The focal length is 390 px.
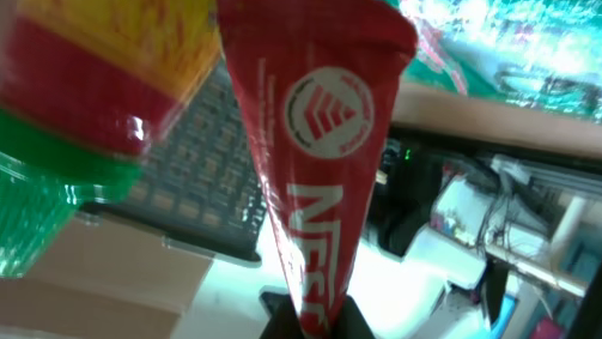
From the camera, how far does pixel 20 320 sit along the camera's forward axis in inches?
36.62

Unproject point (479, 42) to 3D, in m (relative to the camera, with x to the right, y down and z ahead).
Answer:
(0.094, -0.067, 0.199)

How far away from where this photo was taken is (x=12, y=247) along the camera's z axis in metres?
0.11

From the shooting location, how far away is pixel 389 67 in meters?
0.06

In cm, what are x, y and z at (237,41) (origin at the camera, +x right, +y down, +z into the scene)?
(-1.1, -2.2, 6.6)

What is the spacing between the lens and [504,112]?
11.88 inches

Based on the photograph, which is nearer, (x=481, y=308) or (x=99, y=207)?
(x=99, y=207)

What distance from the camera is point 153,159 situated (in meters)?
0.48

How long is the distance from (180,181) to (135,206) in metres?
0.06

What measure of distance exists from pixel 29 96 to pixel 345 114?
7.4 cm

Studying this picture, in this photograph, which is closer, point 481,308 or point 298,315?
point 298,315

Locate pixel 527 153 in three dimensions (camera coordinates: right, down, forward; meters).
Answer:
(0.214, -0.015, 0.356)

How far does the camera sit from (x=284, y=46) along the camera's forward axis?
2.48 inches

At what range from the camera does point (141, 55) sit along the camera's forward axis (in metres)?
0.09

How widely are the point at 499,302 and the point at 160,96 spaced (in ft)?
2.17

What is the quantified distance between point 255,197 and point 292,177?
50.6cm

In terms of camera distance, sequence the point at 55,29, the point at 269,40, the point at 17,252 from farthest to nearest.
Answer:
the point at 17,252 > the point at 55,29 > the point at 269,40

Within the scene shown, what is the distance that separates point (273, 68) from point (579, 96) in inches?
8.13

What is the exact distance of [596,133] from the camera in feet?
0.84

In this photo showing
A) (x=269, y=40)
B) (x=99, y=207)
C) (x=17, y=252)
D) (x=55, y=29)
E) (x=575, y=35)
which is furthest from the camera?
(x=99, y=207)

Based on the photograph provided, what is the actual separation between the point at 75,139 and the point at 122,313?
1.05 meters

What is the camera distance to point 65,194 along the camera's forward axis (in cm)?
9.7

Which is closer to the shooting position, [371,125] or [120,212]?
[371,125]
